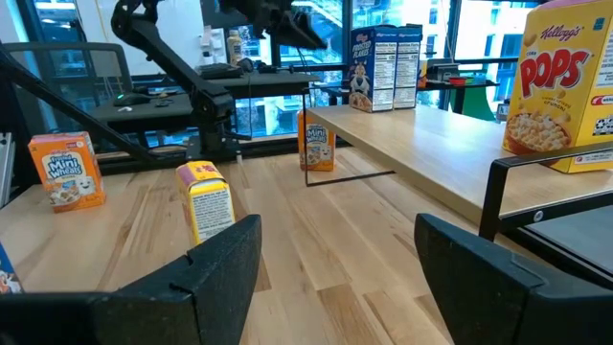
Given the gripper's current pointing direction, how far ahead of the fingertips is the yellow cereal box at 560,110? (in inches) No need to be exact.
6 in.
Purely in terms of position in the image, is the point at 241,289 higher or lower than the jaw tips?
Lower.
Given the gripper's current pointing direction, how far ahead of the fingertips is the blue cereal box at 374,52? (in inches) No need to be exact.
15 in.
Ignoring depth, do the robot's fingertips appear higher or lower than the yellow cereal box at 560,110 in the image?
Lower.
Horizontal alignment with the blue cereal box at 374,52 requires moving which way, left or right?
Right.
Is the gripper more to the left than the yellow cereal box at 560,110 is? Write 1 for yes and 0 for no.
1
